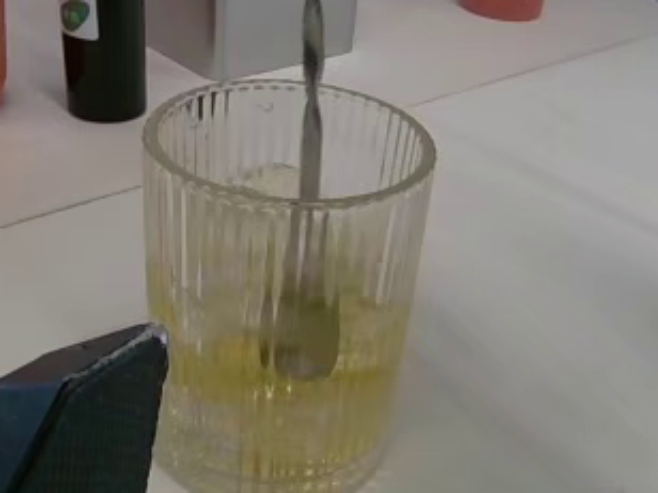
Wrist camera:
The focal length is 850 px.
- Estimate depth: the spot at (528, 383). In inches, please.
= 10.8
- Based on this photo, what's the distance between the spot at (308, 118) and the spot at (351, 131), in inches?
= 0.5
- Estimate the distance between the camera and the spot at (88, 210). In inches, please.
= 13.6
- When you look at this photo, can you tell me which of the two, the spot at (95, 3) or the spot at (248, 380), is positioned farther away from the camera that took it?
= spot at (95, 3)
- please estimate depth for the spot at (351, 131)
In inches, please.
= 8.9
